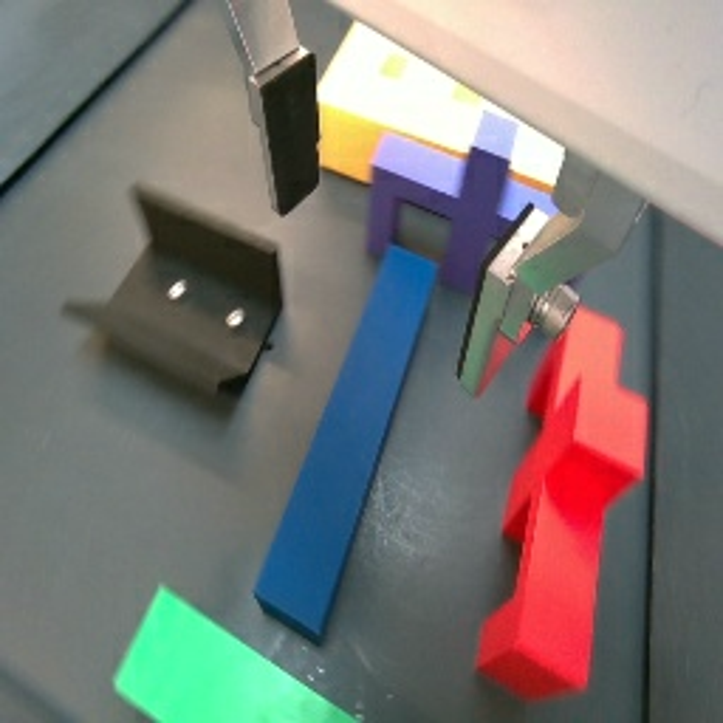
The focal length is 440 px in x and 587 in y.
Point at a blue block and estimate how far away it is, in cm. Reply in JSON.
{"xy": [303, 571], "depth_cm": 22.7}
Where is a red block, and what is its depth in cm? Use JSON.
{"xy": [588, 450], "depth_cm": 19.2}
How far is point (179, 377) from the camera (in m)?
0.313
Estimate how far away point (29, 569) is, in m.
0.257
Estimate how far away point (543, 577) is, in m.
0.200
